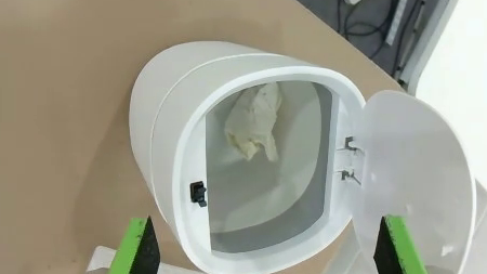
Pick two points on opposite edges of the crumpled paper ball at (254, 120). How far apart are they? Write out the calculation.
True size: about 4.2 cm
Endpoints: (226, 118), (275, 122)
Size in the image = sqrt((275 - 226)^2 + (122 - 118)^2) = 49 px
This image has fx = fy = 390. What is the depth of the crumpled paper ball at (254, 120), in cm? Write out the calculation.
Depth = focal length * true size / size in the image = 390 * 4.2 / 49 = 33.4 cm
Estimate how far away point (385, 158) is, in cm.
21.7
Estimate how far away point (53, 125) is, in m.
0.274
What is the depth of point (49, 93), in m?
0.266
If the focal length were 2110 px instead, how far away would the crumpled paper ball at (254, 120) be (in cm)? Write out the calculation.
Depth = focal length * true size / size in the image = 2110 * 4.2 / 49 = 180.9 cm
